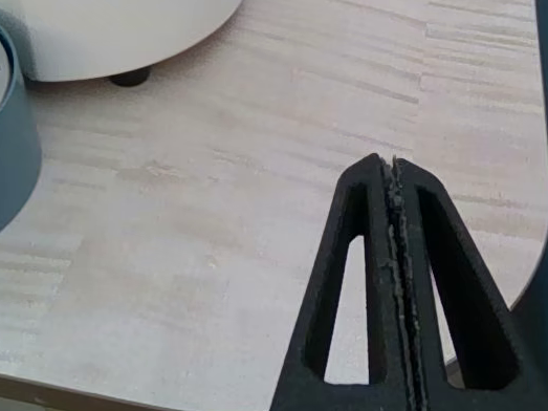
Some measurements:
How far does the point at (187,397) lie from the point of view of this shot (cm)? Answer in a sentence.
The point at (187,397) appears at a camera distance of 24.1 centimetres.

Let me know the depth of the point at (34,123). Use cm. Answer in a sentence.
The range from the camera to the point at (34,123) is 29.8 centimetres.

How far is the point at (81,36) located from the point at (58,222) (cm)? Answer in a sentence.
From the point at (81,36) to the point at (58,222) it is 8.3 centimetres.

How far into the scene is the point at (81,36), counting from the camera (cm)? Answer in a sentence.
Seen from the camera, the point at (81,36) lies at a depth of 30.2 centimetres.

How far from the camera would you say the point at (203,196) is (cm)? Answer in a sentence.
The distance from the camera to the point at (203,196) is 30.0 centimetres.

Camera-to-point at (205,301) range (cm)? Answer in a sentence.
From where the picture was taken, the point at (205,301) is about 26.6 centimetres away.

